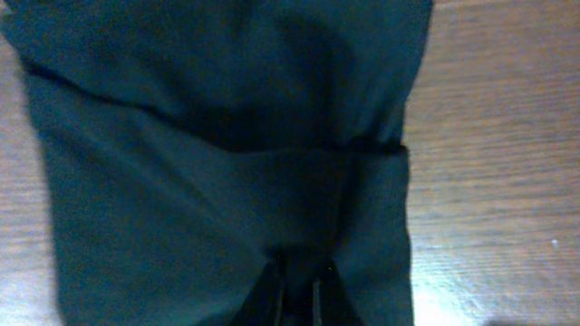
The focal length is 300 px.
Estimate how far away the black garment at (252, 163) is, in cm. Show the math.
True size ~ 16.7 cm
Edges: (43, 163), (408, 163)
Size in the image = 408 - 43 = 365 px
Distance = focal length * true size / size in the image = 300 * 16.7 / 365 = 13.7 cm
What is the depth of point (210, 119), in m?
0.13
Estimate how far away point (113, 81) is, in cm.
13.3
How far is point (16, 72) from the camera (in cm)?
13.9
